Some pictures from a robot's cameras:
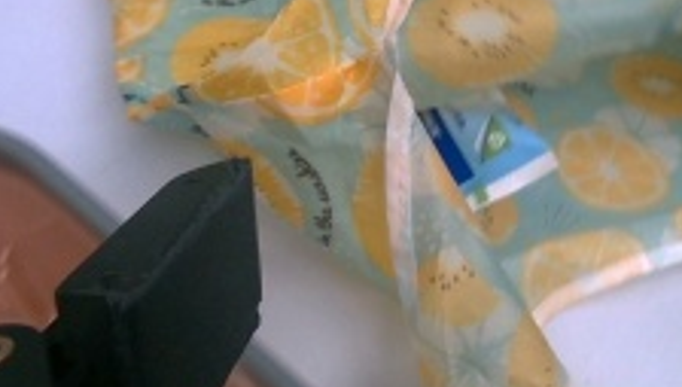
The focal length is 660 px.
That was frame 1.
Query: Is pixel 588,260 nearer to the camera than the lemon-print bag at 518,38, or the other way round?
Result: The lemon-print bag at 518,38 is nearer.
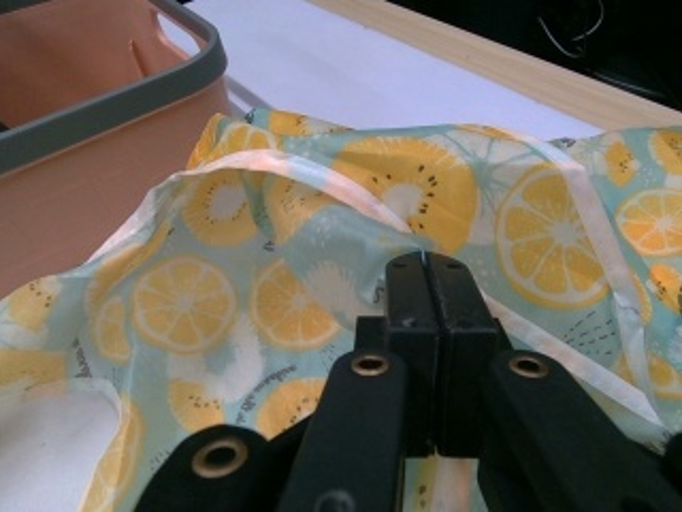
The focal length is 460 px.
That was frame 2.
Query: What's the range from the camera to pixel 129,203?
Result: About 26.9 centimeters.
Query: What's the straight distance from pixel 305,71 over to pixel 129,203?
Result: roughly 20.8 centimeters
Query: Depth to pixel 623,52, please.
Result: I'd say 142.3 centimeters.
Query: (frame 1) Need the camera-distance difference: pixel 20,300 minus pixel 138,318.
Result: Pixel 20,300 sits 15.6 centimeters further back.
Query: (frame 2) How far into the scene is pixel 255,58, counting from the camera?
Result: Around 42.9 centimeters.
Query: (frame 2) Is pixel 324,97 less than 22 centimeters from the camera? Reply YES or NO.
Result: NO
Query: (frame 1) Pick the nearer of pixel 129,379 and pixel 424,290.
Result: Pixel 129,379 is closest.
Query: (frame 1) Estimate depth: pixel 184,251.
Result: It's 7.8 centimeters away.
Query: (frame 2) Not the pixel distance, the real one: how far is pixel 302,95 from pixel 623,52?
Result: Around 150.1 centimeters, point to point.
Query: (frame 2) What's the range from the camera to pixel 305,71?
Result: Around 40.4 centimeters.
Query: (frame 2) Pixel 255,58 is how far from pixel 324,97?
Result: Approximately 10.0 centimeters.
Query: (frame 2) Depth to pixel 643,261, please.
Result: Pixel 643,261 sits about 23.8 centimeters away.
